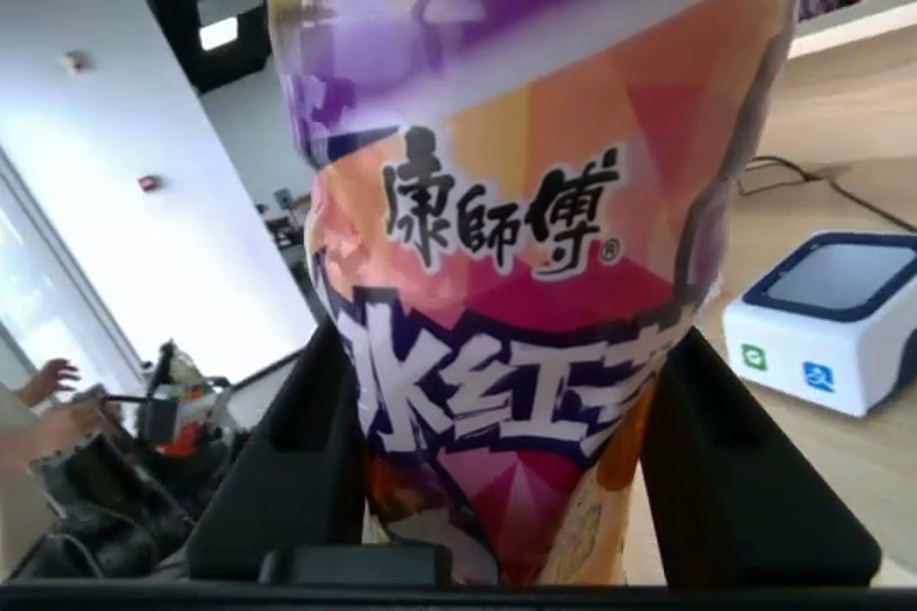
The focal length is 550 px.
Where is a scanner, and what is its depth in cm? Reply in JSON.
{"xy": [843, 323], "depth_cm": 31.3}
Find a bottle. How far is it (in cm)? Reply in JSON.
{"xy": [510, 291], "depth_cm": 6.4}
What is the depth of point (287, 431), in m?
0.083
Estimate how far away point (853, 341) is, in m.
0.307
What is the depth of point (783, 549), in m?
0.064
